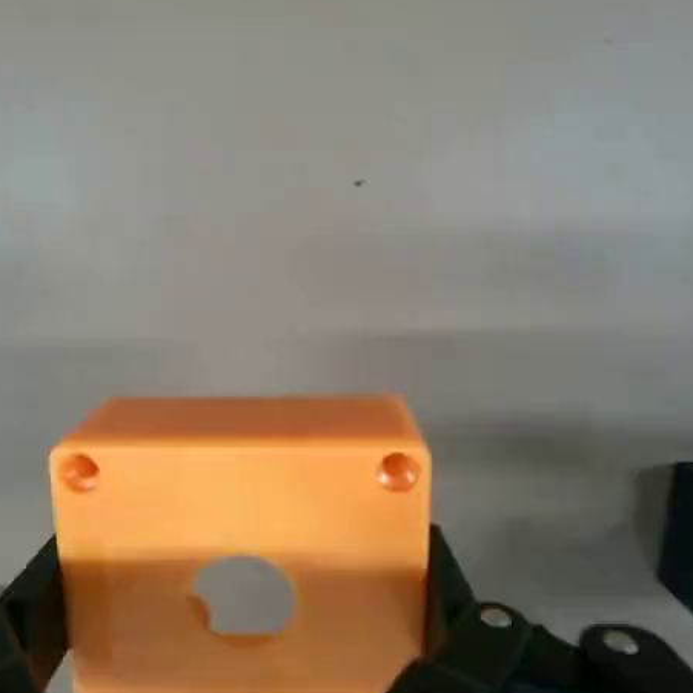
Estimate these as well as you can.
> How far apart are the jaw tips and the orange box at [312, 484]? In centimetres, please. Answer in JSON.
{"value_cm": 5}
